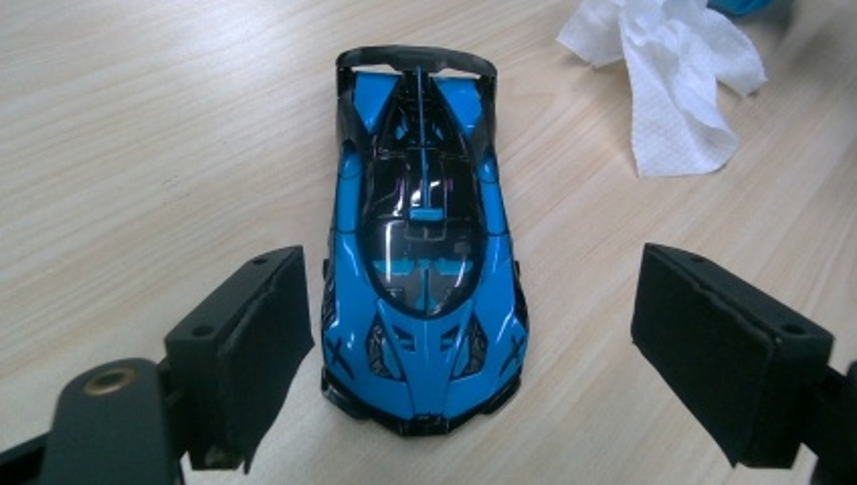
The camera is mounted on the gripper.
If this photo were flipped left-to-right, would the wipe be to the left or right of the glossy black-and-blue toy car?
left
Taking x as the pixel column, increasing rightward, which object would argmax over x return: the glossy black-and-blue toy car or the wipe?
the wipe
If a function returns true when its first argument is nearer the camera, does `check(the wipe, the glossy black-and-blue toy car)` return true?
no
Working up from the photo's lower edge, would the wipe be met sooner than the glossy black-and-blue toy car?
no
